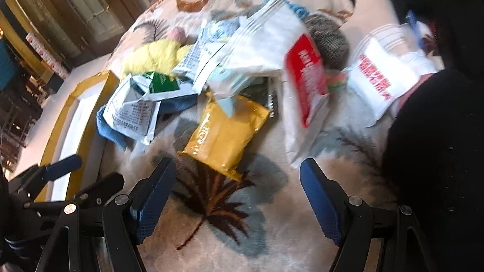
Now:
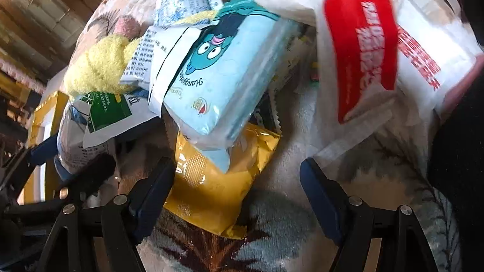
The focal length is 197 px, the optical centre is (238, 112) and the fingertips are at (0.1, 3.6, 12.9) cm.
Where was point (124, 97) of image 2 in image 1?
[175, 79]
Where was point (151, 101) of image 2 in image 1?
[194, 86]
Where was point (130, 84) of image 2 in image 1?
[180, 74]
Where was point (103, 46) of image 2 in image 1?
[161, 45]
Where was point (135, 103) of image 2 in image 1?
[183, 84]
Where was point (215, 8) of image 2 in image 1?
[245, 34]
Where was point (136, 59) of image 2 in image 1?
[188, 58]
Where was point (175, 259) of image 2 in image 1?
[181, 200]
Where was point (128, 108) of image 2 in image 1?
[177, 85]
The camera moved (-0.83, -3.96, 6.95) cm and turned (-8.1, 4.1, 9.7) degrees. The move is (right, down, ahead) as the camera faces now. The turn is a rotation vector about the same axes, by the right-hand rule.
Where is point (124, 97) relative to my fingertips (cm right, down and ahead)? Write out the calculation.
Same point in image 1: (175, 79)
Lens distortion: significant, but it mostly cancels in the depth
Without the rotation = (175, 79) rotated by (8.1, -4.1, -9.7) degrees = (149, 61)
Parallax in y = 61 - 97 = -36 px
Pixels from centre = 61 - 112 = -51 px
Depth = (focal length · move down - pixels from centre · move ahead) / parallax = (197 · (-3.96) - (-51) · 6.95) / (-36) = (-780.12 - (-354.45)) / (-36) = -425.67 / (-36) = 11.8 cm
Right of the camera ≈ -7.8 cm
Down from the camera ≈ -1.0 cm
From the fingertips = (right, down, depth) - fingertips = (-7.8, -1.0, 11.8) - (0.1, 3.6, 12.9) = (-7.9, -4.6, -1.1) cm
Would closing now pinch that exact spot? no
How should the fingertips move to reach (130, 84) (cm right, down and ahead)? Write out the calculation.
Same point in image 1: (180, 74)
Lens distortion: significant, but it mostly cancels in the depth
Without the rotation = (180, 74) rotated by (8.1, -4.1, -9.7) degrees = (154, 55)
Parallax in y = 55 - 84 = -29 px
Pixels from centre = 55 - 112 = -57 px
Depth = (focal length · move down - pixels from centre · move ahead) / parallax = (197 · (-3.96) - (-57) · 6.95) / (-29) = (-780.12 - (-396.15)) / (-29) = -383.97 / (-29) = 13.2 cm
Right of the camera ≈ -8.2 cm
Down from the camera ≈ -2.1 cm
From the fingertips = (right, down, depth) - fingertips = (-8.2, -2.1, 13.2) - (0.1, 3.6, 12.9) = (-8.3, -5.7, 0.3) cm
Would closing now pinch that exact spot? no
